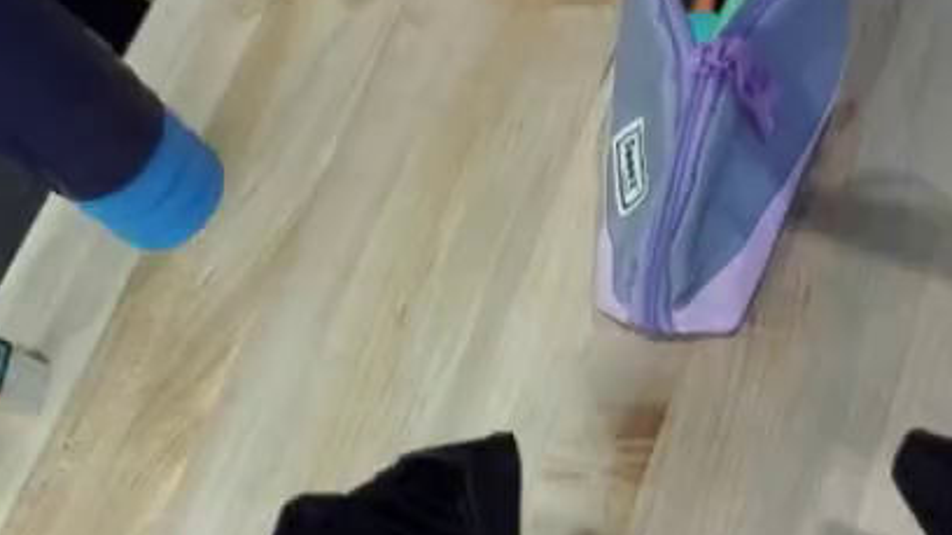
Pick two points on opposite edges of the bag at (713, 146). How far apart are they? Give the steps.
Physical size ~ 9.1 cm
Opposite edges: (610, 137), (808, 156)
Size in the image = sqrt((808 - 610)**2 + (156 - 137)**2) = 199 px
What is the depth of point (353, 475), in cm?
42.2
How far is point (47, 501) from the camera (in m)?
0.46
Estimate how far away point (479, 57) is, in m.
0.48
